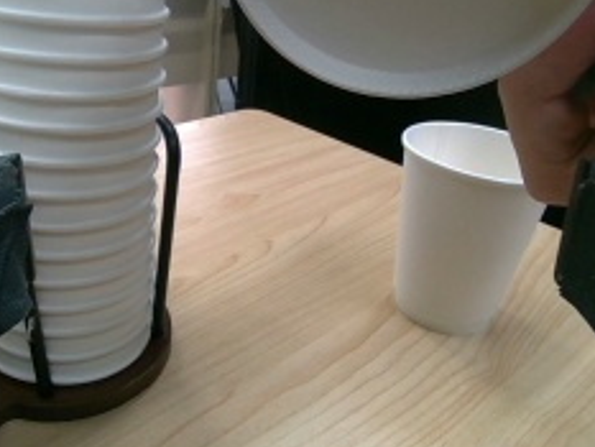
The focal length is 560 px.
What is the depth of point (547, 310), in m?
0.36
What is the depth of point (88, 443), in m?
0.25
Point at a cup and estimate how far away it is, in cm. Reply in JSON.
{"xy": [468, 208], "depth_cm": 29.2}
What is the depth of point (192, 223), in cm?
43.4
